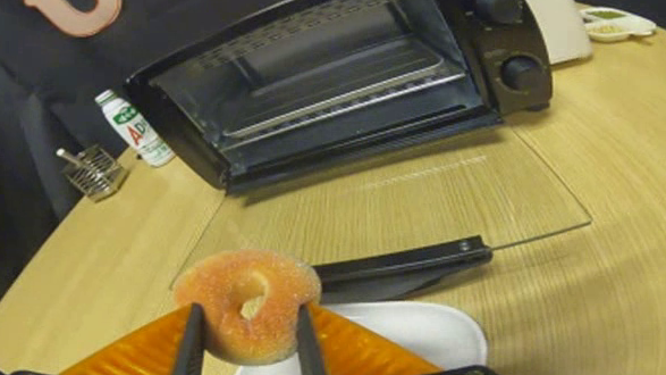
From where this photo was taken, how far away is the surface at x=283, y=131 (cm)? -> ~36.8 centimetres.
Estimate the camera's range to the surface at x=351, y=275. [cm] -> ~21.3 centimetres.
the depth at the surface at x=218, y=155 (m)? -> ~0.377 metres.
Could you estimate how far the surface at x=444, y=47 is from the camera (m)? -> ~0.312 metres.
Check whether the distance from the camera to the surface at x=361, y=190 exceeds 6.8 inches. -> Yes.
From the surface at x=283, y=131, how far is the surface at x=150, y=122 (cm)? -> ~13.5 centimetres.
